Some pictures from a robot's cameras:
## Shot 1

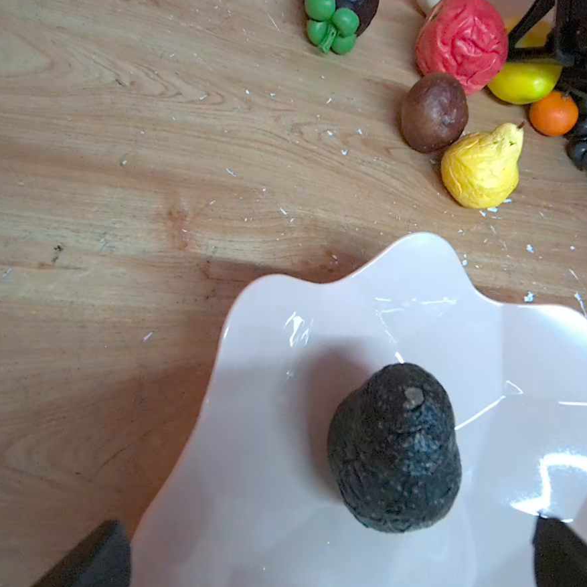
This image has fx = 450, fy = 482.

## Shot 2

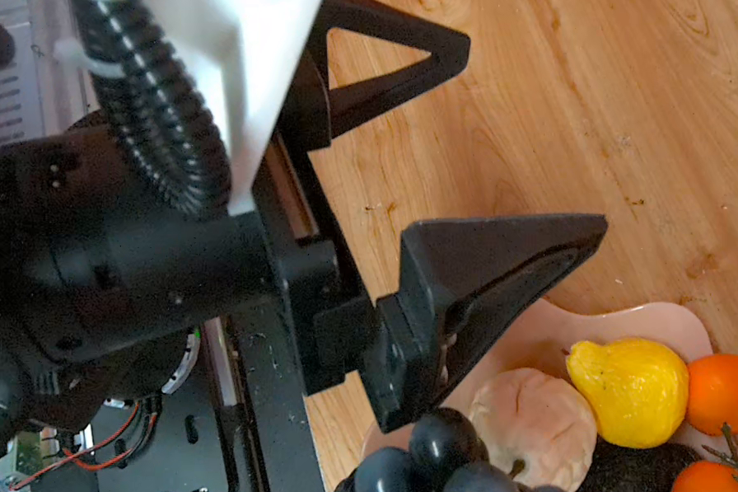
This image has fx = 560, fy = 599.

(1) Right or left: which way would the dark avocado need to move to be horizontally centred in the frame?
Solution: left
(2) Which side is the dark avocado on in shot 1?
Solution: right
